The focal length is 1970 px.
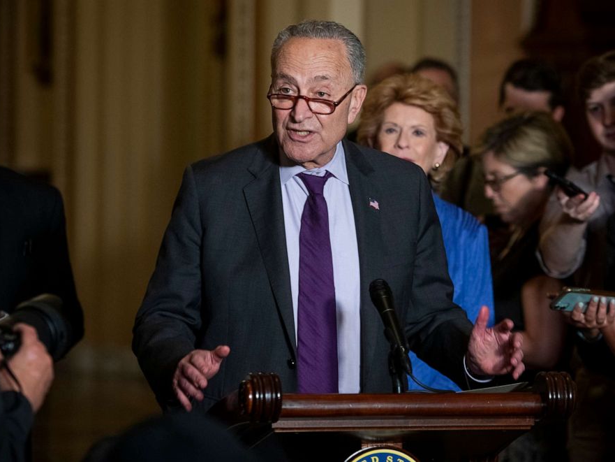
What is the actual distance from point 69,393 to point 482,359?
11050 mm

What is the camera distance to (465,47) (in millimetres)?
13300

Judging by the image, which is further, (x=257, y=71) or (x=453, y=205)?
(x=257, y=71)

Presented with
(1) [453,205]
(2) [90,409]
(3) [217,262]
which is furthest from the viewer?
(2) [90,409]

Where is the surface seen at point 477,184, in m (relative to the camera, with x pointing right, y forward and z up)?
(0.78, 8.96, 0.21)

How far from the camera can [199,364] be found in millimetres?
4227

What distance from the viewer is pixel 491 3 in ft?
43.3

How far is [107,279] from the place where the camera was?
1714 centimetres

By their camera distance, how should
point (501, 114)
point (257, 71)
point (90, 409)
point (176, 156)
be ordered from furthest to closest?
point (176, 156) > point (90, 409) > point (257, 71) > point (501, 114)

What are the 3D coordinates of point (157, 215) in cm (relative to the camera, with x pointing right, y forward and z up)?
(-129, 1696, 13)

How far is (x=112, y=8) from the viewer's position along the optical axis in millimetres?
17260

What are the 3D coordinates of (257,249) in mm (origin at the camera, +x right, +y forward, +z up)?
(-128, 5086, -49)

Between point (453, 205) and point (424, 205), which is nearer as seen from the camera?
point (424, 205)

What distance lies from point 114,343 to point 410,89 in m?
10.7

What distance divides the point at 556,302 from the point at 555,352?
1.69 metres

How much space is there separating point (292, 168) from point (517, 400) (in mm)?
1289

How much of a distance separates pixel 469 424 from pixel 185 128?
13070 mm

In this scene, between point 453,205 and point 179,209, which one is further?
point 453,205

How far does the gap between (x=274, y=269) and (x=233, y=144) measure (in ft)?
26.0

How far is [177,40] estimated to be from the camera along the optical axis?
17.2 metres

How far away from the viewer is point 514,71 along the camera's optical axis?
30.9 ft

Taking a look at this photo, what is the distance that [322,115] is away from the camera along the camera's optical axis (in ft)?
16.8

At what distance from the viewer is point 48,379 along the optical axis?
359 centimetres
